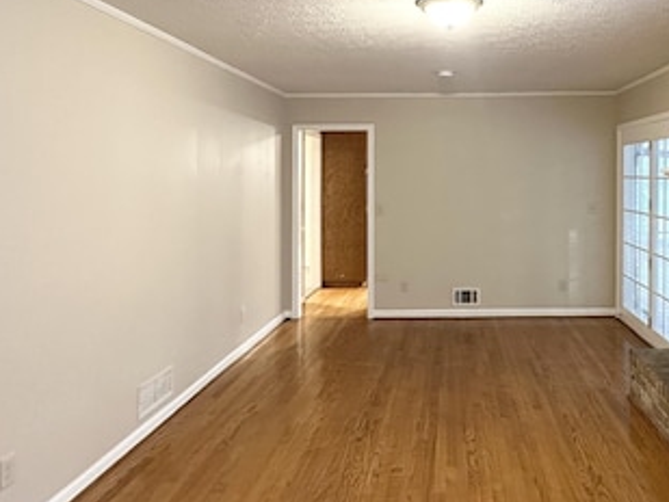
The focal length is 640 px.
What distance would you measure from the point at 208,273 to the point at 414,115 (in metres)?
2.73

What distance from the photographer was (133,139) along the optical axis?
146 inches

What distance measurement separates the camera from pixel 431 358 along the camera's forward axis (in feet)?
17.5

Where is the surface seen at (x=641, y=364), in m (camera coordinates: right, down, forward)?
(1.89, 0.70, 3.78)

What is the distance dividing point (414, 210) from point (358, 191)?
234cm

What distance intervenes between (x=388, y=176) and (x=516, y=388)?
2.79 metres

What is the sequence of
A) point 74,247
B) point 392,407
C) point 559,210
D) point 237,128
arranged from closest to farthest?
point 74,247 → point 392,407 → point 237,128 → point 559,210

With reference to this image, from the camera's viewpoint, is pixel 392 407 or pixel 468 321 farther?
pixel 468 321

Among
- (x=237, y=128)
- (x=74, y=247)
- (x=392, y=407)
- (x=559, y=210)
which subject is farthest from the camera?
(x=559, y=210)

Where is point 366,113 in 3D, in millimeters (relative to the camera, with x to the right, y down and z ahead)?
(354, -1419, 6474)

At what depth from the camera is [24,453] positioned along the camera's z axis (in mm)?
3006

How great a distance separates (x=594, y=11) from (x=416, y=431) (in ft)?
8.40

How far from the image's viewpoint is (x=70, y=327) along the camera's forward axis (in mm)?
3265

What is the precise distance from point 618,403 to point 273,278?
352 cm

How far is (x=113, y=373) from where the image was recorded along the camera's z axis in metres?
3.67

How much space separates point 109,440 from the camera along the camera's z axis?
12.1ft

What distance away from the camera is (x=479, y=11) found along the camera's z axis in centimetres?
308

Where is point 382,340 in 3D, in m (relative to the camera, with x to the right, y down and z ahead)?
(0.47, 0.79, 5.95)

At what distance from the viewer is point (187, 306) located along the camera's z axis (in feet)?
15.0

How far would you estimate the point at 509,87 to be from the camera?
18.9ft

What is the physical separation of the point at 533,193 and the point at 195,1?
4216 millimetres

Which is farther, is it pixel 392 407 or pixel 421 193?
pixel 421 193
